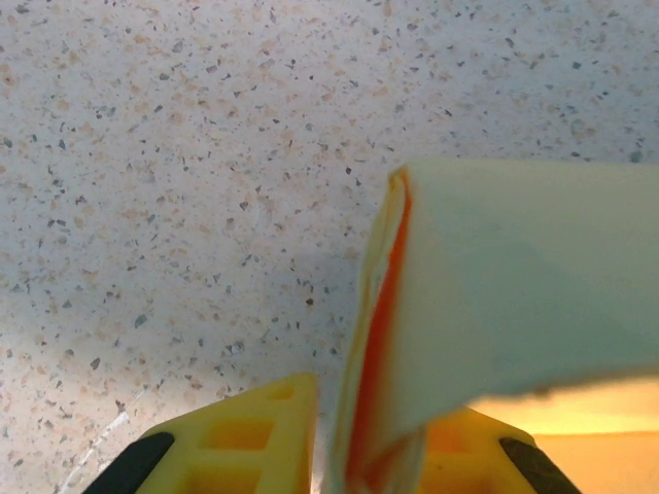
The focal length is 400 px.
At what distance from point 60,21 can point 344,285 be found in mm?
132

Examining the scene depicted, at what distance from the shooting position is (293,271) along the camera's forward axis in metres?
0.131

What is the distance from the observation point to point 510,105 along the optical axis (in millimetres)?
141

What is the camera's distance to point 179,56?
13.7 cm

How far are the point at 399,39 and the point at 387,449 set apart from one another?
0.435 ft

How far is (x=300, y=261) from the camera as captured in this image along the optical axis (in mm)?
132

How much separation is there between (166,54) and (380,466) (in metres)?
0.141

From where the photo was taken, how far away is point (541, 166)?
5.49 inches

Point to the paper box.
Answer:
(515, 298)

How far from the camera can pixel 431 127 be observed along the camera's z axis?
0.139 metres

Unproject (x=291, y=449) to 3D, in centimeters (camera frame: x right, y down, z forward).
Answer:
(-0.6, 3.1, 6.0)

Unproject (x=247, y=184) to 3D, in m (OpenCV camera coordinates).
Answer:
(-0.027, -0.020, 0.133)

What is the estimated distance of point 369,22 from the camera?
0.141 meters

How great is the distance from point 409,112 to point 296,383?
0.326 ft

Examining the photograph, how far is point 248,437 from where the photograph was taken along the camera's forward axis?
7.3 cm
